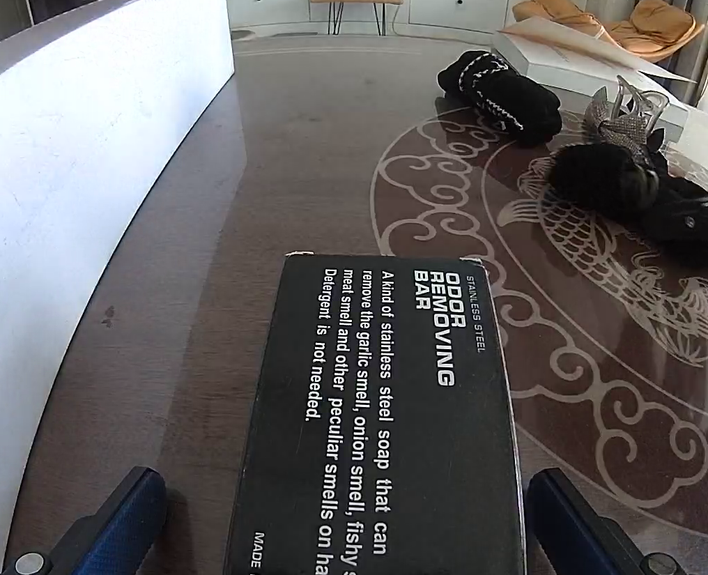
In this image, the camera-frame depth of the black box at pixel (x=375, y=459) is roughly 8.2 centimeters.
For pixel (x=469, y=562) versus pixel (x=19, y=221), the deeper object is pixel (x=19, y=221).
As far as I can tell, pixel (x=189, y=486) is 10.8 centimeters from the camera.
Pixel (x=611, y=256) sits 18.2 centimeters from the camera.
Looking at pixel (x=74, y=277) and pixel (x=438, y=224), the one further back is pixel (x=438, y=224).
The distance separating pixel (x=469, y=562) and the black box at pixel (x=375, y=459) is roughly 2.9 centimeters.
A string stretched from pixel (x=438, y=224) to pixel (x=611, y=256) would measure 8.7 centimeters.
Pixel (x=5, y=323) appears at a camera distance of 10.3 centimeters.
